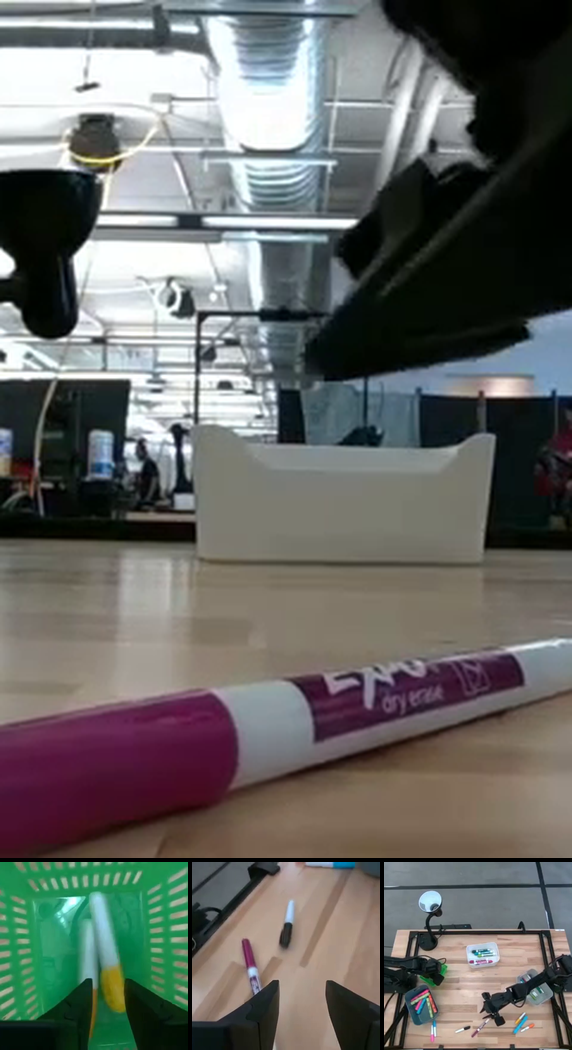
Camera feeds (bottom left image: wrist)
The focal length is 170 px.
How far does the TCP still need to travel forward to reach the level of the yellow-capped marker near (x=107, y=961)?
approximately 0.8 cm

